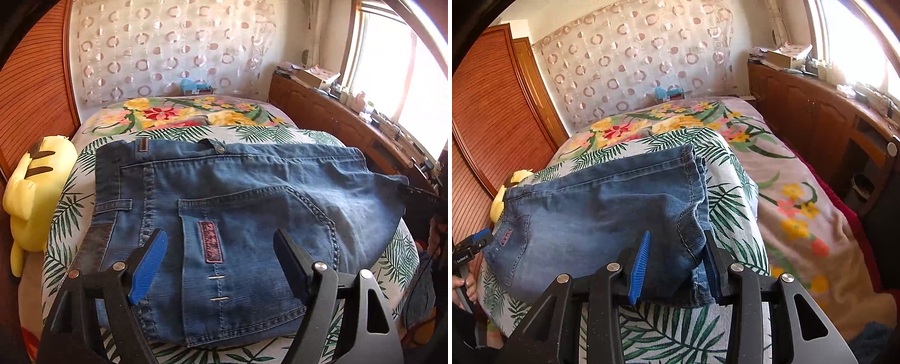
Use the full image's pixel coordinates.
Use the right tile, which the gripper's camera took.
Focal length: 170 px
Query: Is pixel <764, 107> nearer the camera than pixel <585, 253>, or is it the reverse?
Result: pixel <585, 253>
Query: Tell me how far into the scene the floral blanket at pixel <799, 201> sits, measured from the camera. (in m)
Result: approx. 0.442m
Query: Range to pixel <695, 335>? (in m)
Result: approx. 0.113m
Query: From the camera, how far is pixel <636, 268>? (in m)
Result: approx. 0.076m
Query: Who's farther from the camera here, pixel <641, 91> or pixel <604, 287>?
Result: pixel <641, 91>
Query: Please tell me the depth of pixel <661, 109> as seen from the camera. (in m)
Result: approx. 1.209m
